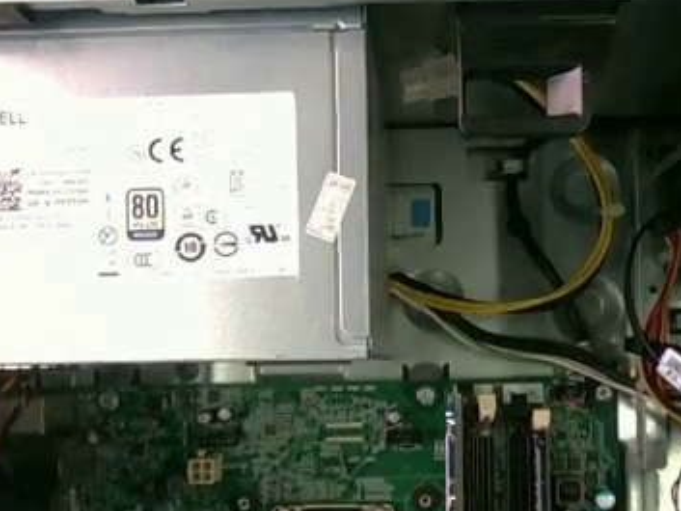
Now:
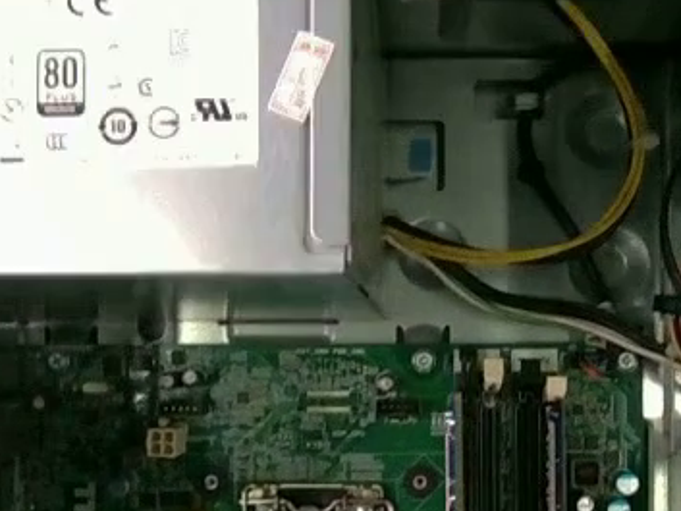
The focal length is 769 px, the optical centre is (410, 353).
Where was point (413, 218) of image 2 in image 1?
[415, 269]
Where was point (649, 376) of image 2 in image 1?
[623, 403]
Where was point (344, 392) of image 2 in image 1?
[357, 423]
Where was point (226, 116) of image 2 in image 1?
[274, 238]
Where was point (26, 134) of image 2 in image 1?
[118, 254]
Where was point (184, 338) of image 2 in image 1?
[217, 378]
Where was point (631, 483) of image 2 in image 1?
[608, 499]
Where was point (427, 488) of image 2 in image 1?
[431, 506]
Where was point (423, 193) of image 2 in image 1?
[424, 247]
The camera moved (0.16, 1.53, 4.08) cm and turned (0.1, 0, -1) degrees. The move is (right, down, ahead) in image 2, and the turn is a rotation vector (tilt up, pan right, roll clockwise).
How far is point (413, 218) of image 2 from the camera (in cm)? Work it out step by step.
Same point in image 1: (415, 269)
Lens distortion: small
With the camera's turn undone = (415, 269) rotated by (-0.1, 0, 1) degrees = (416, 270)
Parallax in y = 270 - 218 = 52 px
Pixels from centre = 270 - 353 = -83 px
Depth = (focal length · move down - pixels from centre · move ahead) / parallax = (769 · 1.53 - (-83) · 4.08) / 52 = (1176.57 - (-338.64)) / 52 = 1515.21 / 52 = 29.1 cm
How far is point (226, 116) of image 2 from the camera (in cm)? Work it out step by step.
Same point in image 1: (274, 238)
Lens distortion: small
With the camera's turn undone = (274, 238) rotated by (-0.1, 0, 1) degrees = (276, 237)
Parallax in y = 237 - 116 = 121 px
Pixels from centre = 237 - 353 = -116 px
Depth = (focal length · move down - pixels from centre · move ahead) / parallax = (769 · 1.53 - (-116) · 4.08) / 121 = (1176.57 - (-473.28)) / 121 = 1649.85 / 121 = 13.6 cm
